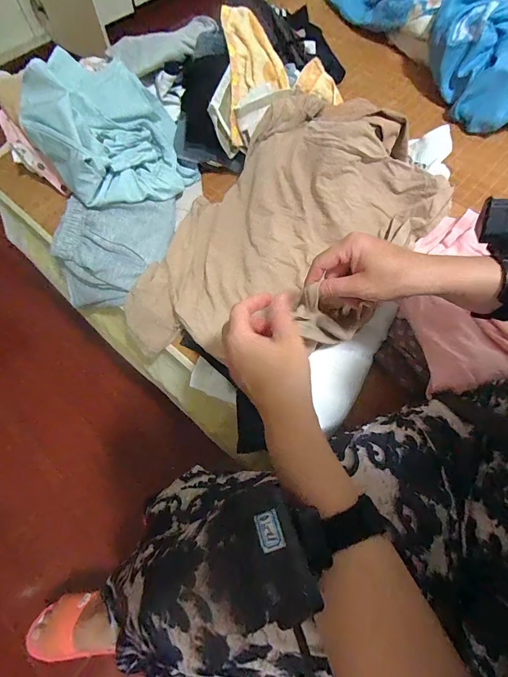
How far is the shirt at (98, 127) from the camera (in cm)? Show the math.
Endpoints: (56, 47), (173, 197)
Real size ≈ 34.6 cm
Size in pixels = sqrt((173 - 56)^2 + (197 - 47)^2) = 190 px
Focal length ≈ 330 px
Distance = focal length * real size / size in pixels = 330 * 34.6 / 190 = 60.1 cm
